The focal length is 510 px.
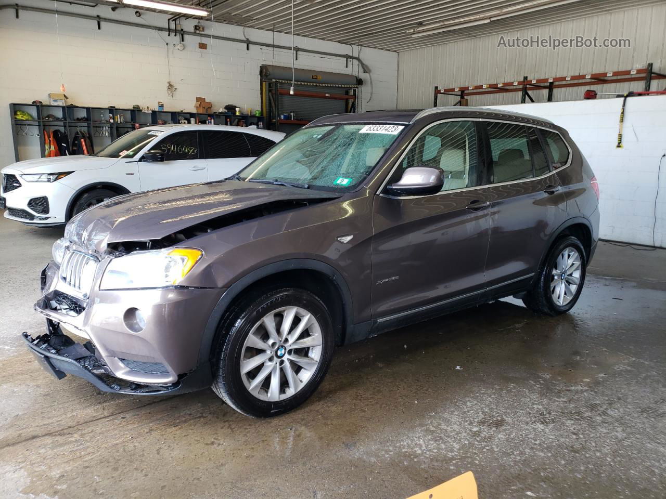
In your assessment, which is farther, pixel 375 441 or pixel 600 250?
pixel 600 250

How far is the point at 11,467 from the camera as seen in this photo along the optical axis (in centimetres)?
228

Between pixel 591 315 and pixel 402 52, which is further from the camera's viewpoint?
pixel 402 52

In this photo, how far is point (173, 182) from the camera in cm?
781

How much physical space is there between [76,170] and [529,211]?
6137 mm

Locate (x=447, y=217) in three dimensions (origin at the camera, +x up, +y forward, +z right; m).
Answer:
(0.20, 3.19, 0.71)

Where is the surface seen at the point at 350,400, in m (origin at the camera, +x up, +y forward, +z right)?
(-0.86, 2.91, 0.10)

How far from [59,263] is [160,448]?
1209mm

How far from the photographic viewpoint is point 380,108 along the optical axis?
18.3 m

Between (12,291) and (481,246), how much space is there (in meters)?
4.36

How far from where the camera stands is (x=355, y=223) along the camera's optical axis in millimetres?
2770

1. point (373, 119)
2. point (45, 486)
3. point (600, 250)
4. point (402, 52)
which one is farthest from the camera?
point (402, 52)

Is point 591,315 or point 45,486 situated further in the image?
point 591,315

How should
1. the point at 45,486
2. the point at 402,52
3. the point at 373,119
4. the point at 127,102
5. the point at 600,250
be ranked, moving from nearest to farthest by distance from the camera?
the point at 45,486
the point at 373,119
the point at 600,250
the point at 127,102
the point at 402,52

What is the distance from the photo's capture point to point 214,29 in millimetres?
14078

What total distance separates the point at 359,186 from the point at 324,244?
456mm

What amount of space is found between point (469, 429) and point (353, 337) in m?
0.78

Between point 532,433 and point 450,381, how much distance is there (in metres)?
0.65

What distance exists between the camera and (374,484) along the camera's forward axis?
7.20ft

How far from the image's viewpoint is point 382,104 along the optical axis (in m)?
18.2

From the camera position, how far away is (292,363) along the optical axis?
2.70m

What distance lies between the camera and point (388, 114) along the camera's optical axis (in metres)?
3.42

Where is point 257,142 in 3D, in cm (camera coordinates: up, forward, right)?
(178, 848, -126)
